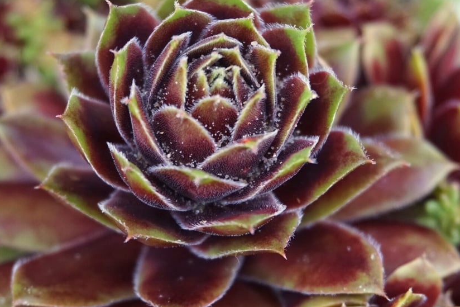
Operator: Distance from the sempervivum rosette @ (x=201, y=114) to the fleshy leaf @ (x=14, y=217)?
[a] 6 centimetres
[b] 11 centimetres
[c] 16 centimetres
[d] 8 centimetres
Robot: a
Operator: Distance from the spot at pixel (x=167, y=31) to the spot at pixel (x=393, y=195)?
[a] 24 centimetres
[b] 12 centimetres
[c] 6 centimetres
Robot: c
Operator: Distance from the spot at pixel (x=358, y=120) to the spot at pixel (x=170, y=269)?
[a] 2 centimetres
[b] 3 centimetres
[c] 12 centimetres
[d] 6 centimetres
Robot: d
